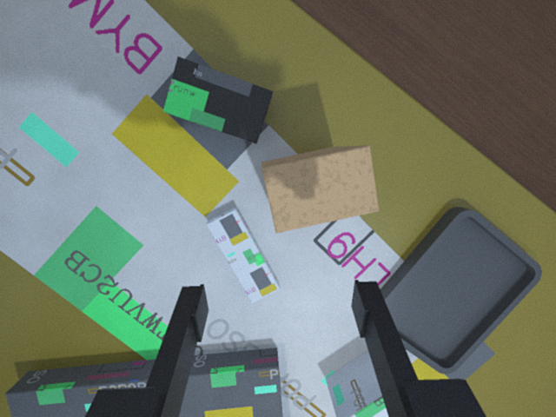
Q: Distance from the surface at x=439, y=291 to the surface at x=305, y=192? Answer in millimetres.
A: 196 mm.
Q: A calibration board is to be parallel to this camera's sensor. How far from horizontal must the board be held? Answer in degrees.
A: 12°.
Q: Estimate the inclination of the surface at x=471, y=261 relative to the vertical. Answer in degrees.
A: 90°.
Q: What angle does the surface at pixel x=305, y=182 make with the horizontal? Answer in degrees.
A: 0°.
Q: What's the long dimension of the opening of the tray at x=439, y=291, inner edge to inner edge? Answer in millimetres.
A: 125 mm.
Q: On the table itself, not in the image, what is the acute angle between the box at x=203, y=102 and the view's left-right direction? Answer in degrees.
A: 19°.
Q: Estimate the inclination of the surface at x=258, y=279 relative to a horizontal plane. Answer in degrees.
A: 0°.
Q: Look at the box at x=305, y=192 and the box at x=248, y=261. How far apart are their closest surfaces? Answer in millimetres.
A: 26 mm.
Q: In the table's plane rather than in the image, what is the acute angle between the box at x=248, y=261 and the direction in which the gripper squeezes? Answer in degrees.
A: 64°.
